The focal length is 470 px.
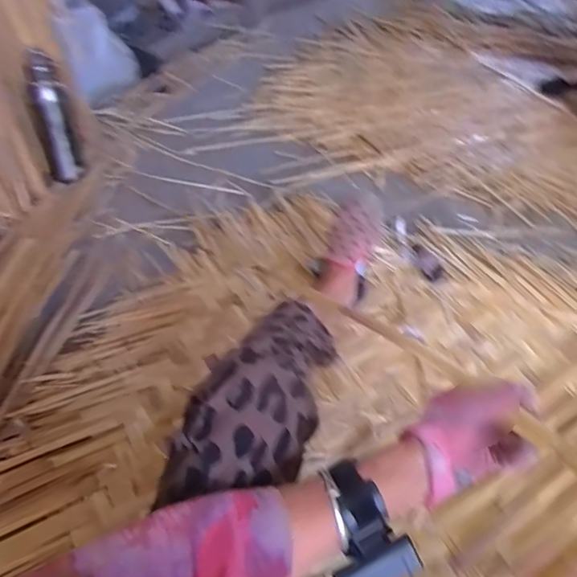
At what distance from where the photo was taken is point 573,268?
1017 mm

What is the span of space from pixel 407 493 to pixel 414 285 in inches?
23.08

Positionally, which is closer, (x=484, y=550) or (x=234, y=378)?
(x=234, y=378)

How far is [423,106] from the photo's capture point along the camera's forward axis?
145.1 centimetres

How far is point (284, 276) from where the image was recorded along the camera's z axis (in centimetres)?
95.1

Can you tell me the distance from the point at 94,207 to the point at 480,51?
5.241 ft

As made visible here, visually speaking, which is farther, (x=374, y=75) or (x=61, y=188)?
(x=374, y=75)

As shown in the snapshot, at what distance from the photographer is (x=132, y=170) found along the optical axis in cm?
118.1

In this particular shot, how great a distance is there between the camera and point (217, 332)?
2.688ft

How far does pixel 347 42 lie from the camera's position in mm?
1777

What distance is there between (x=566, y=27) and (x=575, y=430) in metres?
2.12

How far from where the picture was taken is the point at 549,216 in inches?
46.04

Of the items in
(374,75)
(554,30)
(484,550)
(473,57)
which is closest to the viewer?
(484,550)

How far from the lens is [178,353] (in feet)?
2.56

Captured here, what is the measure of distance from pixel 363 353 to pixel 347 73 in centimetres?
109.7

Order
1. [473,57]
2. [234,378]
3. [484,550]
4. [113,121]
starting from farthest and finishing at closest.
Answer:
[473,57], [113,121], [484,550], [234,378]

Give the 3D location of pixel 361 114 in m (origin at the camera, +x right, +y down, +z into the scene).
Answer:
(0.219, -0.524, 1.424)

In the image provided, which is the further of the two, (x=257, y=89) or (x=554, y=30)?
(x=554, y=30)

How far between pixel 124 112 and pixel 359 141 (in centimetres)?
66.4

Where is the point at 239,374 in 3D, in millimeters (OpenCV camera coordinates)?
(-45, 80, 437)

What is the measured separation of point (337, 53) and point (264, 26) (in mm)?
350

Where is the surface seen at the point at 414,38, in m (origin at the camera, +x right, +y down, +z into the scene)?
(0.504, -0.999, 1.892)

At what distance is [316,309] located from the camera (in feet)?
2.27
